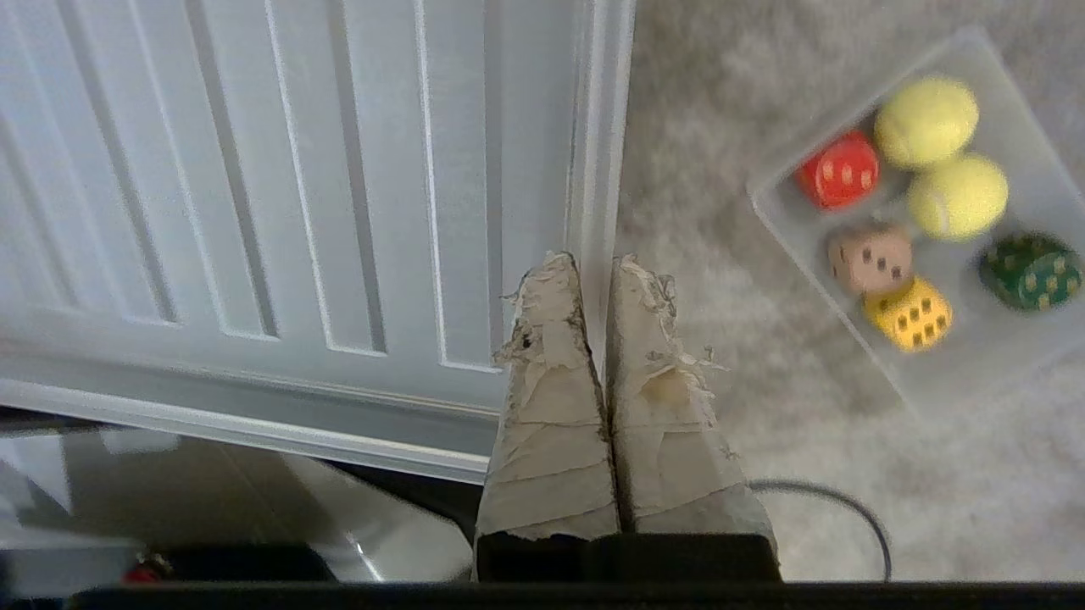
If the dark green die at (1030,268) is tapped gently on its left side as the camera sees it, so it shifts a bit, are the red die at (837,174) and the dark green die at (1030,268) closer together or further apart afterwards?
1. further apart
2. closer together
1. further apart
If a robot wrongly reported which side of the red die at (837,174) the dark green die at (1030,268) is on, what did it report, right or left?
1. right
2. left
2. left
